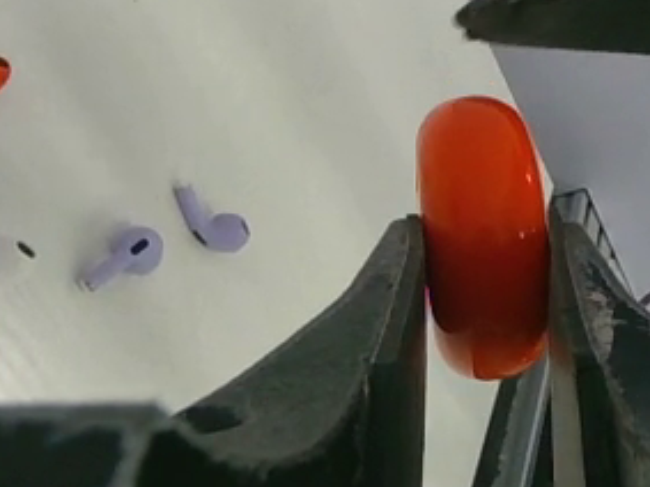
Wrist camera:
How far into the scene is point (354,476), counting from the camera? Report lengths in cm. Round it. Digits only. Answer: 8
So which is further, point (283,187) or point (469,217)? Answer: point (283,187)
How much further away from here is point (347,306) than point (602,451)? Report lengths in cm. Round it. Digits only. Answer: 3
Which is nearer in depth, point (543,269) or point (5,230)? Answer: point (543,269)
